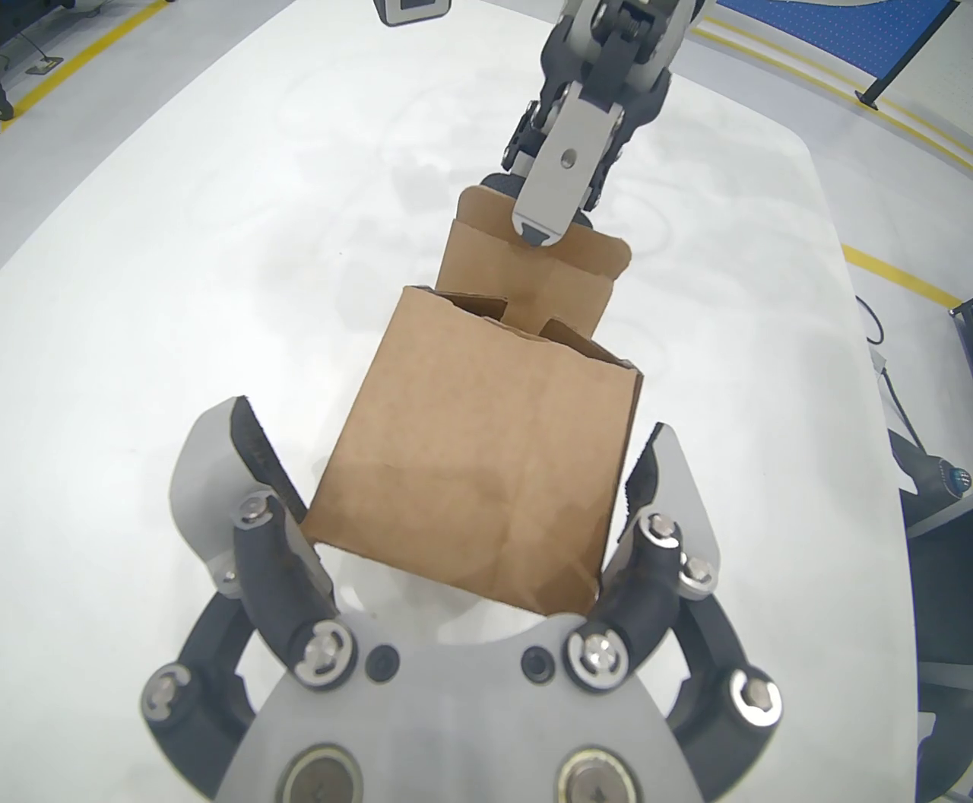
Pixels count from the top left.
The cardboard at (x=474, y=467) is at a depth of 0.10 m.
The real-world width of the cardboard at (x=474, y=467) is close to 0.08 m.
